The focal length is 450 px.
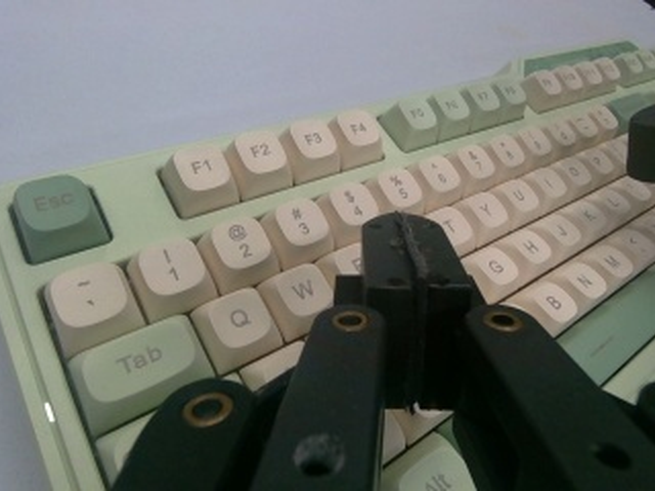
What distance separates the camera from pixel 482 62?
28.7 cm

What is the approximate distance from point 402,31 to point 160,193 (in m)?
0.22

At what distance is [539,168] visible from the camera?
7.12 inches

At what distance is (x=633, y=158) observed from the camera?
0.482ft

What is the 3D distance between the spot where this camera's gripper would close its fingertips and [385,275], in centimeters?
2.8

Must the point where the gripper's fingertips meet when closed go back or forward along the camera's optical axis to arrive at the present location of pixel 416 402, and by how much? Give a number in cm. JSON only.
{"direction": "back", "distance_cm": 3.0}

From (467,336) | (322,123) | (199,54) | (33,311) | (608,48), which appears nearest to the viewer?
(467,336)

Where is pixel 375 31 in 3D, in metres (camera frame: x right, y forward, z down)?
(0.031, 0.280, -0.136)

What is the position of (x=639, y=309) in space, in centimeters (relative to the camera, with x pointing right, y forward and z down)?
(10.7, 14.5, 2.2)

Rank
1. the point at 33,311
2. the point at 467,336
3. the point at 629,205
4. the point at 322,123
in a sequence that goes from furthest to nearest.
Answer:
the point at 629,205 > the point at 322,123 > the point at 33,311 > the point at 467,336

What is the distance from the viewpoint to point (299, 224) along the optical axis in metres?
0.13

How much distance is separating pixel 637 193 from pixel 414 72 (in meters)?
0.14

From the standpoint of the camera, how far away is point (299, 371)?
6.3cm

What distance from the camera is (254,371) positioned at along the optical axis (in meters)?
0.11

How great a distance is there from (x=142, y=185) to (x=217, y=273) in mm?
38

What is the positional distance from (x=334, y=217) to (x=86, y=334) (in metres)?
0.07

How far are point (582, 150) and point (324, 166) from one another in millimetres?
128

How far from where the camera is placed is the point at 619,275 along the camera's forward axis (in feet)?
0.49

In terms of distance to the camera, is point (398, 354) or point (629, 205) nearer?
point (398, 354)

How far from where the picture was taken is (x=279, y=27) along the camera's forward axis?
0.842ft

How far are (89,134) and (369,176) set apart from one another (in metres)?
0.11

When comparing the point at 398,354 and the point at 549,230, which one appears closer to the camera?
the point at 398,354

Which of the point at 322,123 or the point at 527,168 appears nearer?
the point at 322,123

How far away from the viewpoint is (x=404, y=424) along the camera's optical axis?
0.349 ft

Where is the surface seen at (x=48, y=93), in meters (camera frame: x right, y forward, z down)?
(-0.115, 0.189, -0.063)

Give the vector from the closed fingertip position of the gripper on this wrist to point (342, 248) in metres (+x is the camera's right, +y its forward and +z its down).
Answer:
(-0.011, 0.020, -0.001)

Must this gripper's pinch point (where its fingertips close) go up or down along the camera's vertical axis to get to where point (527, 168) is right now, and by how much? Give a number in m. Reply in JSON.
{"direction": "up", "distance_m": 0.033}
